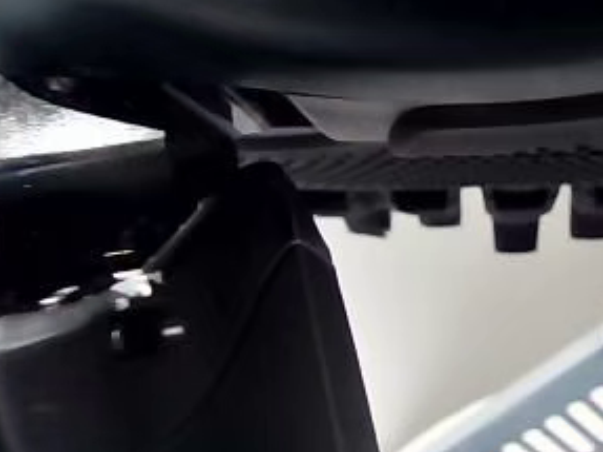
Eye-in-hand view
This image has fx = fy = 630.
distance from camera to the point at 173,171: 6.2 centimetres
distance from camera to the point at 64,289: 6.8 centimetres
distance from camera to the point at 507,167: 8.5 centimetres
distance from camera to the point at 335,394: 7.0 centimetres
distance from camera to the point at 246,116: 7.2 centimetres
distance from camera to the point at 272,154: 8.3 centimetres
